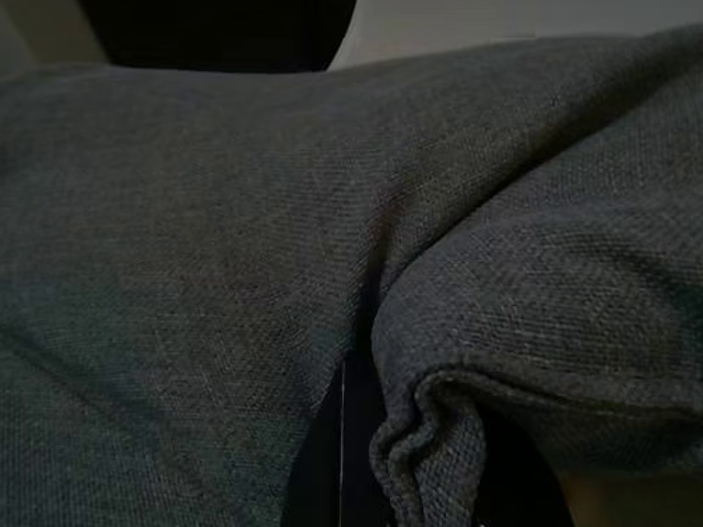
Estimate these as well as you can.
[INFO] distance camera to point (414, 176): 10.2 cm.
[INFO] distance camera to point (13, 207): 13.5 cm.
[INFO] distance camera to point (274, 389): 9.8 cm.
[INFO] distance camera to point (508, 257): 7.3 cm.
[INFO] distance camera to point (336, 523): 6.4 cm.
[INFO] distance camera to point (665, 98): 10.8 cm.
